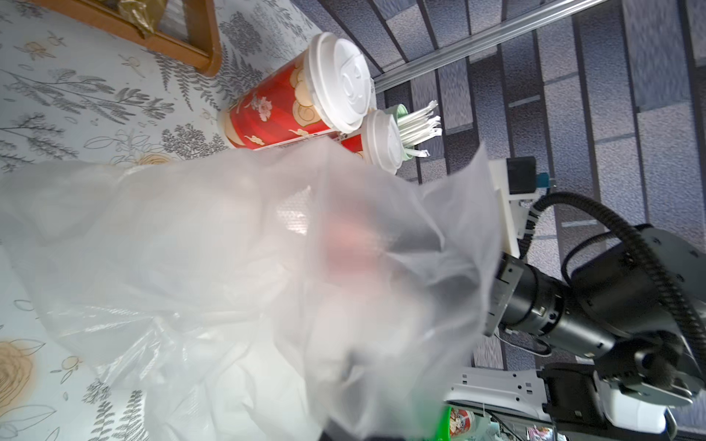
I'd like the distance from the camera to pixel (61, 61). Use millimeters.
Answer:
201
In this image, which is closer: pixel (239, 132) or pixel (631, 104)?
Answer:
pixel (239, 132)
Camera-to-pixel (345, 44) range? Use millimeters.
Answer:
243
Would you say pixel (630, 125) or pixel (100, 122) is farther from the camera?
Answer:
pixel (630, 125)
